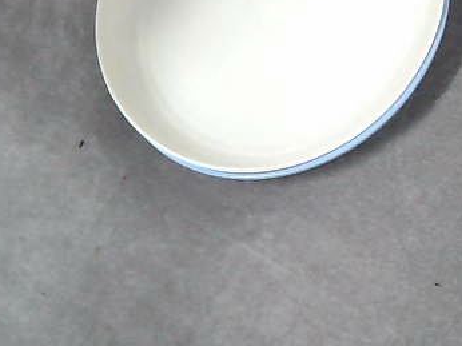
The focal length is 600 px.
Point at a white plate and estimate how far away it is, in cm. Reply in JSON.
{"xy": [262, 42], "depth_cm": 36.3}
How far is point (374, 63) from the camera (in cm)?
33.3
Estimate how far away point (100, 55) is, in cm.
36.0
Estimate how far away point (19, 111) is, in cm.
41.4
